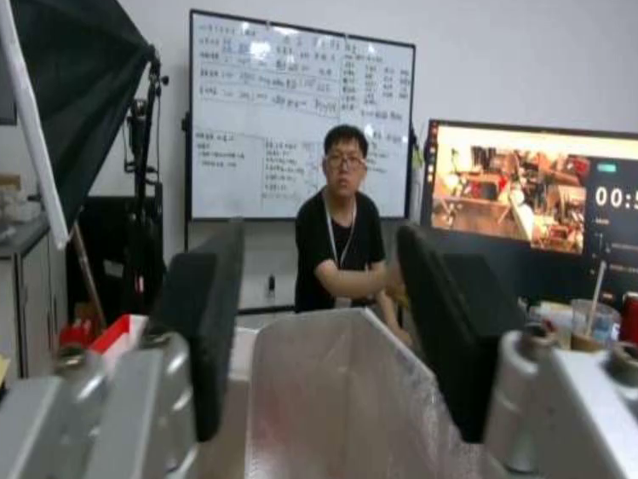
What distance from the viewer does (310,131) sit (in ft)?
8.952

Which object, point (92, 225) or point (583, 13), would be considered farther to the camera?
point (583, 13)

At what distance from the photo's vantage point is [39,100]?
0.978m

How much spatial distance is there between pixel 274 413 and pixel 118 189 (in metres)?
2.451

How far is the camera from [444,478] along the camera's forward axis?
0.230m

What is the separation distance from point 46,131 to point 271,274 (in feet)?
6.707

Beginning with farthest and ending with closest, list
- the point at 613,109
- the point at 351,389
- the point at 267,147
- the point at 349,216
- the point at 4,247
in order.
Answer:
the point at 613,109 → the point at 267,147 → the point at 349,216 → the point at 4,247 → the point at 351,389

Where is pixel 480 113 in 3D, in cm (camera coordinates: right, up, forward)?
(120.9, 71.0, 316.5)

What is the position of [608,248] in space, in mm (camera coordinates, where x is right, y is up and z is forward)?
(788, -18, 1178)

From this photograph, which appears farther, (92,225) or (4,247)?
(92,225)

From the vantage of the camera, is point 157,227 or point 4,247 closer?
point 4,247

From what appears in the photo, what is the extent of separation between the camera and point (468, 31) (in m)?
3.052

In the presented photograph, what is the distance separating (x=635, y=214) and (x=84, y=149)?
4.983ft

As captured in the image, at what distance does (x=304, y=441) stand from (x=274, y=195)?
7.885ft

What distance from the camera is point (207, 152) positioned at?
2.480 meters

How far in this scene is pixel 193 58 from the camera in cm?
236.0

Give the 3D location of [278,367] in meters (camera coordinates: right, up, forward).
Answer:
(-0.034, -0.081, 0.347)

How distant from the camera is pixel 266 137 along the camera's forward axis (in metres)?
2.618

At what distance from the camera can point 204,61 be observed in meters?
2.387

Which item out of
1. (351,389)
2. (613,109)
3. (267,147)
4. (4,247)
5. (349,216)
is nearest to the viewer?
(351,389)

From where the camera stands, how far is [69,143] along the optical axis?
3.535 feet

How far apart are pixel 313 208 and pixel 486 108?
1887mm

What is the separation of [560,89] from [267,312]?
2.621 metres
